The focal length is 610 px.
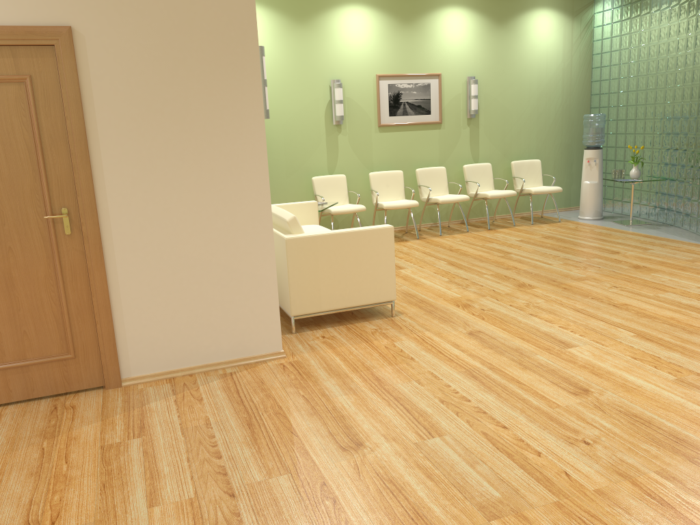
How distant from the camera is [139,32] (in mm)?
3446

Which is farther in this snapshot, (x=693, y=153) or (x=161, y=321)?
(x=693, y=153)

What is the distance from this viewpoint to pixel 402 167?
865 cm

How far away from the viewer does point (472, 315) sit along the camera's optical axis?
4810mm

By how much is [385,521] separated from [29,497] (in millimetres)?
1570

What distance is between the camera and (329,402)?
3.42 metres

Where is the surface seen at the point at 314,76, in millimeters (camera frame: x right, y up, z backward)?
(-462, 2447, -7964)

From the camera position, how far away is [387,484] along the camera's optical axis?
2.61m

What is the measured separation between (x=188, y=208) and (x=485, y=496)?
2.36 metres

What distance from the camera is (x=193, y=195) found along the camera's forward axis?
3.72m

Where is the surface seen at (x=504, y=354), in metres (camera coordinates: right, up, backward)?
(1.02, -0.60, -3.98)

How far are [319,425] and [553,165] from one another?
24.9 feet

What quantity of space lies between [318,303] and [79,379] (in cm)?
173

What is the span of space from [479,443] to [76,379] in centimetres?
243

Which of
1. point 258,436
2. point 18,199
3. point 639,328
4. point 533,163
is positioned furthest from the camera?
point 533,163

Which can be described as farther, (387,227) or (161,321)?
(387,227)

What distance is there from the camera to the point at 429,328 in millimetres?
4559

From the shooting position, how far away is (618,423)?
3027mm

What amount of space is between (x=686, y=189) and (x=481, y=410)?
5974 millimetres

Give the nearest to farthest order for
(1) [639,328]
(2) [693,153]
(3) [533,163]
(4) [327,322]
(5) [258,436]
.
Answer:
(5) [258,436], (1) [639,328], (4) [327,322], (2) [693,153], (3) [533,163]

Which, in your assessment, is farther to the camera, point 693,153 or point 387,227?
point 693,153

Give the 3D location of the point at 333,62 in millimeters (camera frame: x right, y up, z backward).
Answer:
(-212, 2644, -8017)

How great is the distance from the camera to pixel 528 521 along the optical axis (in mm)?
2326
